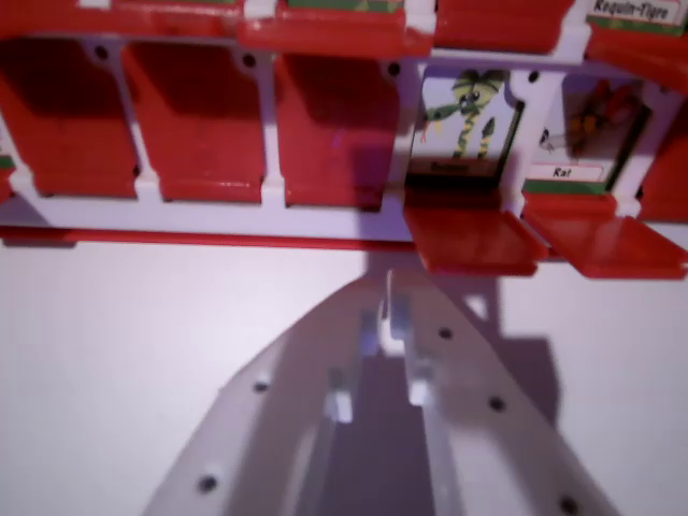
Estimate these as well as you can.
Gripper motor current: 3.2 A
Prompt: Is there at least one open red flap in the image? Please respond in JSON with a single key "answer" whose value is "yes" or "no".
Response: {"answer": "yes"}

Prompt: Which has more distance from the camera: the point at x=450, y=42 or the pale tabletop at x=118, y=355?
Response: The pale tabletop at x=118, y=355

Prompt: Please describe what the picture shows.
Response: A pale gripper extends over a light surface towards a red and white game board with flip-up panels, some of which are open to reveal illustrated animal cards.

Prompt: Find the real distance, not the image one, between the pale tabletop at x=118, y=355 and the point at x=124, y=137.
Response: Approx. 0.063 metres

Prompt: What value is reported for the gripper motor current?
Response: The reported gripper motor current is 3.2 A.

